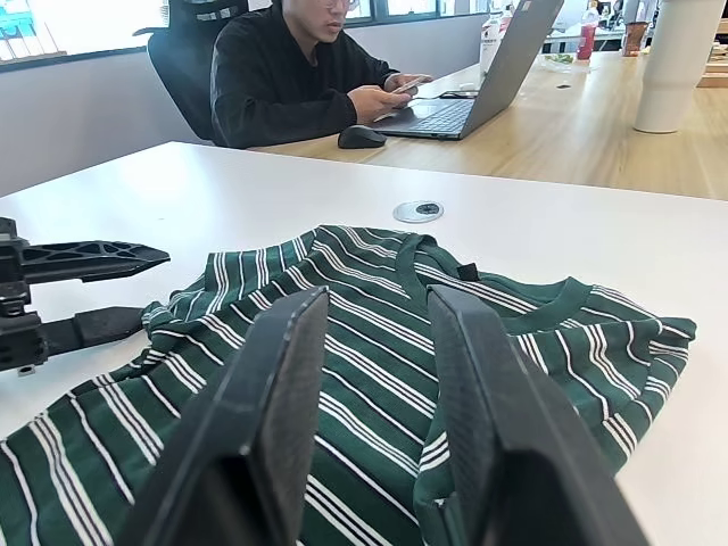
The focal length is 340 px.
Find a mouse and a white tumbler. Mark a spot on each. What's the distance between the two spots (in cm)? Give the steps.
Mouse: pixel (355, 137), depth ≈ 64.7 cm
White tumbler: pixel (686, 29), depth ≈ 44.8 cm
Gap in the image plane ≈ 46.0 cm
Depth gap = 64.7 − 44.8 = 19.9 cm
Total distance = √(gap in the image plane² + depth gap²) = √(46.0² + 19.9²) = 50.1 cm
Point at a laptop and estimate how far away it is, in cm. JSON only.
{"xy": [430, 118], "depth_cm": 73.0}
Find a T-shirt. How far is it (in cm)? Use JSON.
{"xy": [74, 469], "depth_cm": 18.7}
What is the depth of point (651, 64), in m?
0.490
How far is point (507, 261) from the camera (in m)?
0.300
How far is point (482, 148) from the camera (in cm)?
57.0
